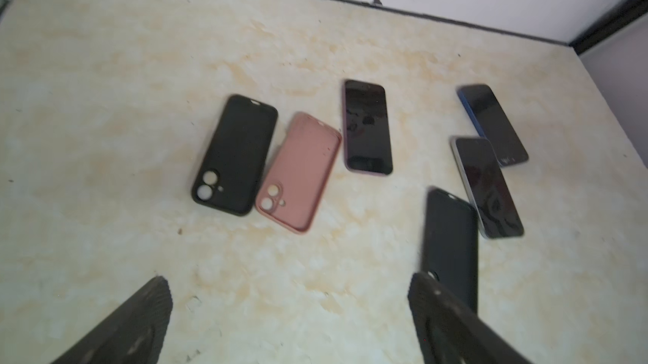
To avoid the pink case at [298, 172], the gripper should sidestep left.
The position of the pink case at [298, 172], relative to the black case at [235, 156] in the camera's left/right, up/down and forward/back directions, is 8cm to the right, 2cm down and 1cm forward.
